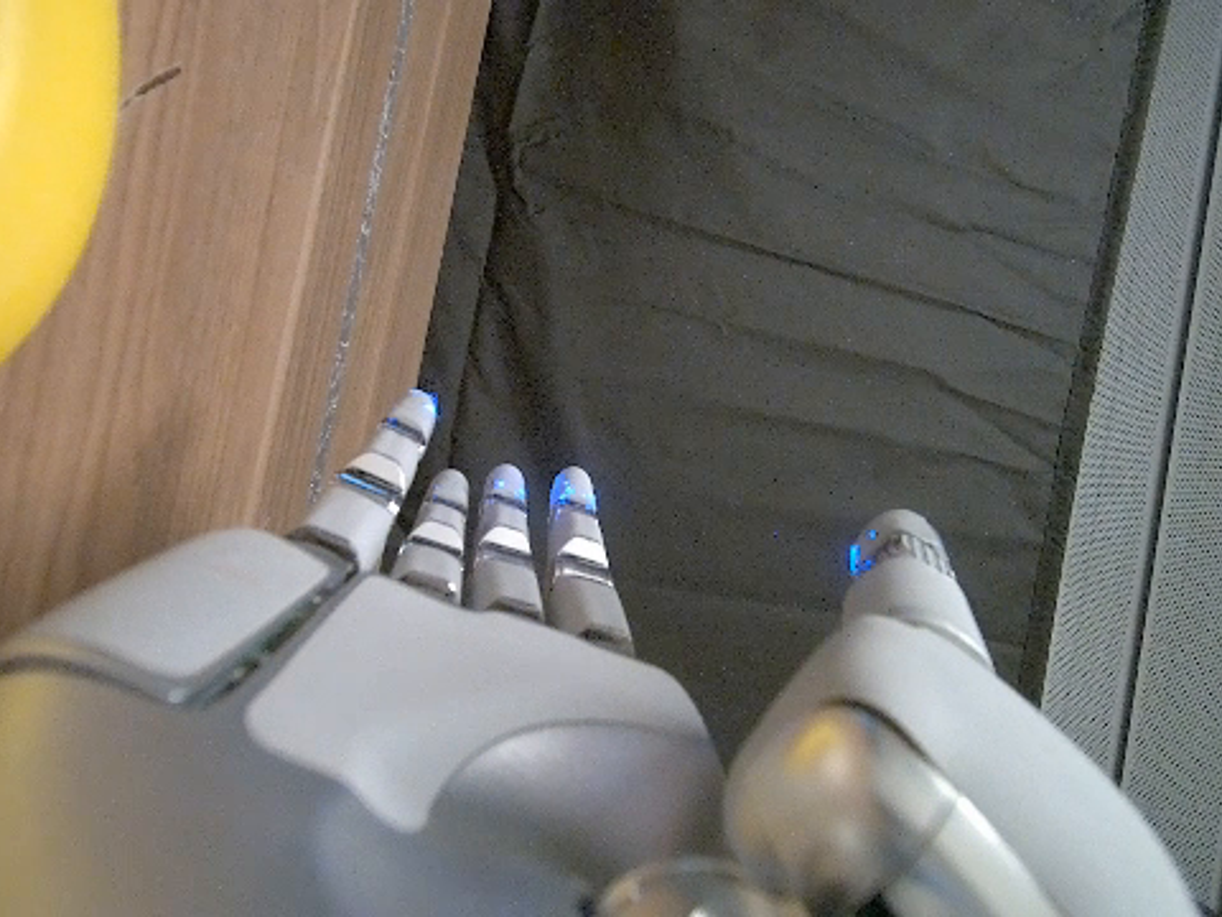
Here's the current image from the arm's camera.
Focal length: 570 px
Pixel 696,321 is 29.2 centimetres above the table.
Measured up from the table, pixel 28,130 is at 3.1 centimetres.
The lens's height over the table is 11.7 centimetres.
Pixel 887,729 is 15.3 centimetres above the table.
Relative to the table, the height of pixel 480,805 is 12.0 centimetres.
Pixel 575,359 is 16.2 centimetres above the table.
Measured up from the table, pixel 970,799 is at 15.9 centimetres.
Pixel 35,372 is 0.0 centimetres above the table.
